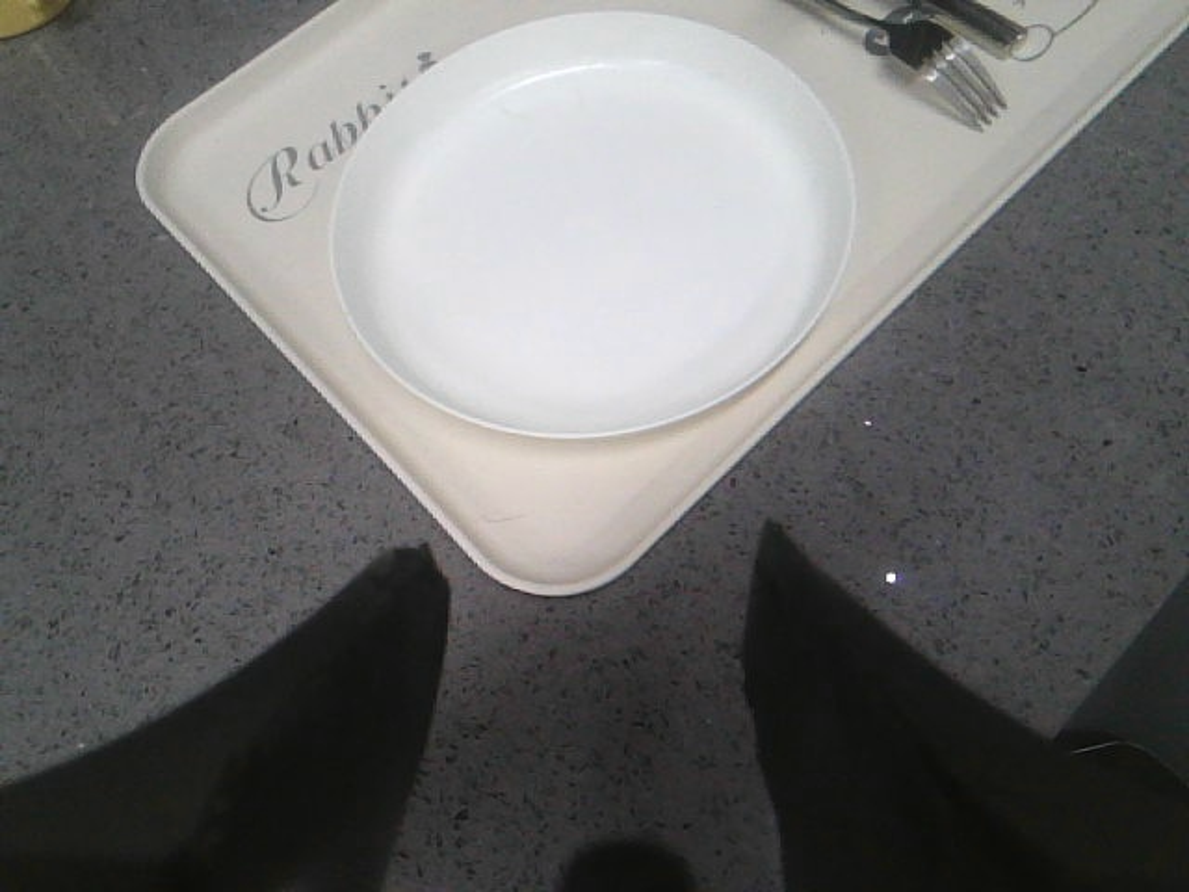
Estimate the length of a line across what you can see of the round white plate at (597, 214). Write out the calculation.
True size ≈ 18.5 cm
Edges: (333, 223), (851, 223)
Apparent size = 851 - 333 = 518 px
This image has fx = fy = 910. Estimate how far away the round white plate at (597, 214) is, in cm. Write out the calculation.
Distance = focal length × true size / apparent size = 910 × 18.5 / 518 = 32.5 cm
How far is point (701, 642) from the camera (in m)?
0.269
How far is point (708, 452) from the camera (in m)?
0.295
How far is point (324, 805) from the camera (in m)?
0.083
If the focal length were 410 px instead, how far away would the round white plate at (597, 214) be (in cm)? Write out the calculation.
Distance = focal length × true size / apparent size = 410 × 18.5 / 518 = 14.6 cm
